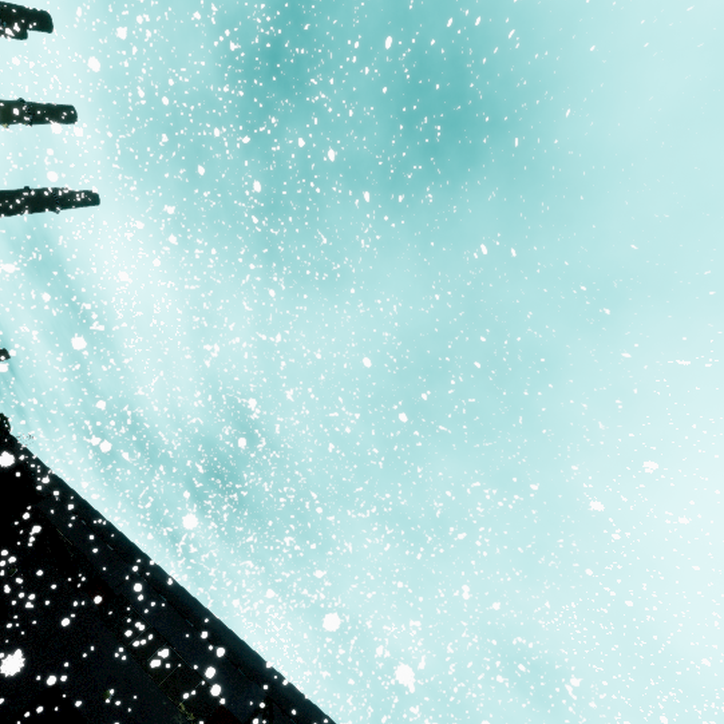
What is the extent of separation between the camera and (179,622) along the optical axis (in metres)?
21.8

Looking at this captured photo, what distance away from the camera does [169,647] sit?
20.8m

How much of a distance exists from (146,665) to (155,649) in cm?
78

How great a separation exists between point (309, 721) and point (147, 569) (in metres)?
12.8

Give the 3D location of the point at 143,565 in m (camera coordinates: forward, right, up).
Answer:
(24.68, -13.14, -12.33)

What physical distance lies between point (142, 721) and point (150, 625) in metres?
4.63

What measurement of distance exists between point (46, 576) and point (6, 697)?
671 cm

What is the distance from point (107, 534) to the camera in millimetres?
26661

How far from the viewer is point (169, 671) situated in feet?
64.9

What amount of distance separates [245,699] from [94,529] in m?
15.5

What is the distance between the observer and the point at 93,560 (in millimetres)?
25178

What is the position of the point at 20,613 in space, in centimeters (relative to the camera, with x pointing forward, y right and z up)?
(2205, -1860, -1378)

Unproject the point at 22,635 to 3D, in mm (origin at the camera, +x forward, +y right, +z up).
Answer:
(21023, -17715, -14295)

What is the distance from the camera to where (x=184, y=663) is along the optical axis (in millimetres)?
20148

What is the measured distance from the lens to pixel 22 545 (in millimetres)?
26029

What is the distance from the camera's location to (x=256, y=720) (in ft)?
39.1

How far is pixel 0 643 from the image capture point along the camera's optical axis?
20647 millimetres

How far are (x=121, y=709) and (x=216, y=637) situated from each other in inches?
184
